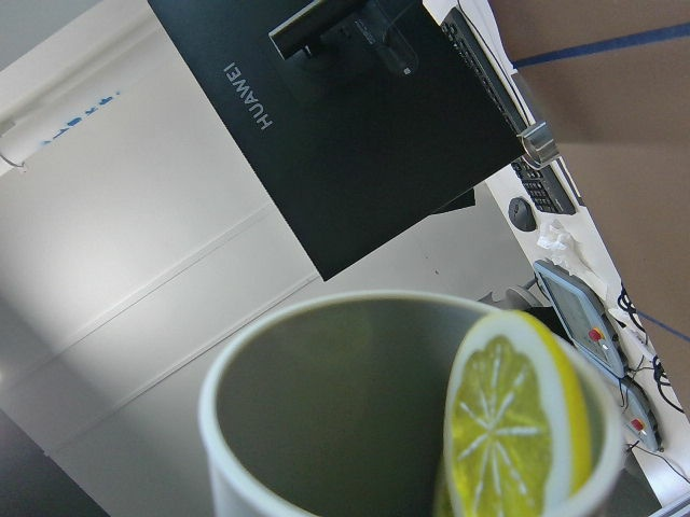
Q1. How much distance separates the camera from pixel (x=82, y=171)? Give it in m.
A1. Approximately 2.487 metres.

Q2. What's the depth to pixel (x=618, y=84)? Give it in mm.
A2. Looks like 462 millimetres.

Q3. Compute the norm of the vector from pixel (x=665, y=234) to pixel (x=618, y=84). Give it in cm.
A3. 18.3 centimetres or so.

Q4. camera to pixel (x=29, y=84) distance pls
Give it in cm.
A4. That's 179.7 centimetres.

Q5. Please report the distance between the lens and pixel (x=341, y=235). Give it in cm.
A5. Depth: 65.6 centimetres.

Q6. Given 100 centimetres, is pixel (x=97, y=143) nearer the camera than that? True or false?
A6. False

